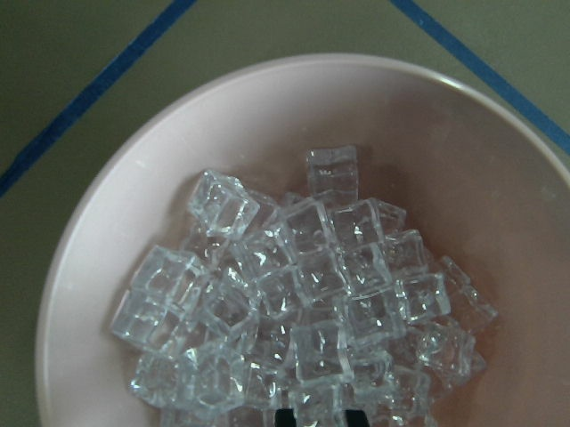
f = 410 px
Q: Is the surface at (142,43) out past 20 inches from the camera?
A: No
Q: Along the viewing direction, how far away is the surface at (512,146), in inches? Tell me briefly.
A: Roughly 6 inches.
Q: depth of the surface at (232,172)
Give it in inches. Tell me briefly.
A: 8 inches.
Q: How far away from the viewer does the surface at (110,405) sit, in inches? Tell me briefly.
A: 6 inches, roughly.
